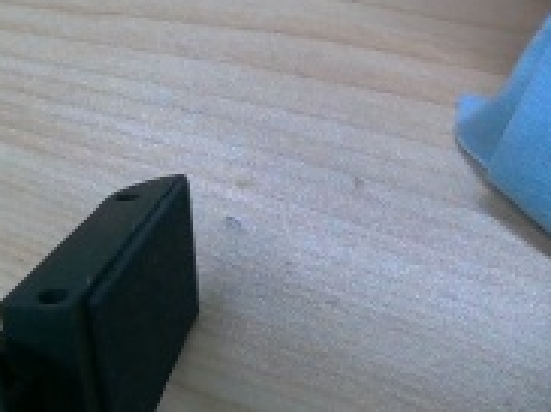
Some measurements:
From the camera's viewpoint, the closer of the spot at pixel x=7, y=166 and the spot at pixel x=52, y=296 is the spot at pixel x=52, y=296.
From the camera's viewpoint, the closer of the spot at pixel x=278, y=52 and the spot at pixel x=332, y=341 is the spot at pixel x=332, y=341.
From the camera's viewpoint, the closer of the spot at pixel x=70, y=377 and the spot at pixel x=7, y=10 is the spot at pixel x=70, y=377.
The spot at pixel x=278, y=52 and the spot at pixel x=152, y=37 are 2.6 cm apart.
